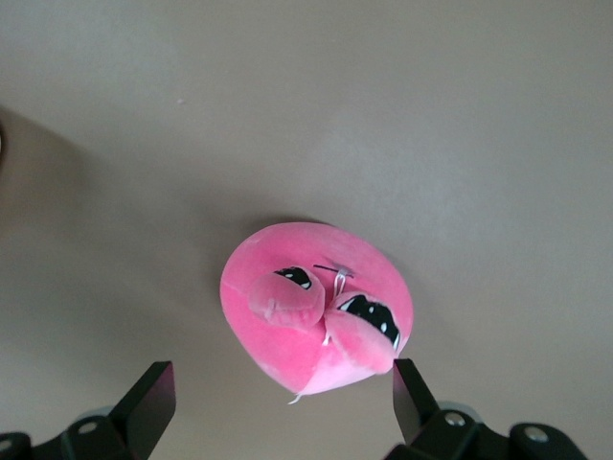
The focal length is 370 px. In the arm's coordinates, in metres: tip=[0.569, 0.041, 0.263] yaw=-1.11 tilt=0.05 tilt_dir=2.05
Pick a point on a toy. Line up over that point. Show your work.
Toy: at (316, 306)
Going straight down, the gripper lands at: (296, 315)
Gap right in the picture: about 0.012 m
Gap up in the picture: about 0.002 m
Picture right, in the arm's axes = (cos(yaw), sin(yaw)) = (cos(-1.11), sin(-1.11)) = (0.445, -0.896)
Picture up, in the arm's axes = (-sin(yaw), cos(yaw)) = (0.896, 0.445)
Move = gap right * picture right + gap up * picture up = 0.012 * (0.445, -0.896) + 0.002 * (0.896, 0.445) = (0.007, -0.010) m
New position = tip + move = (0.569, 0.041) + (0.007, -0.010) = (0.576, 0.031) m
Distance to move = sqrt(0.007^2 + (-0.010)^2) = 0.012 m
Lined up to begin with (within 0.02 m)? 0.012 < 0.02, so yes
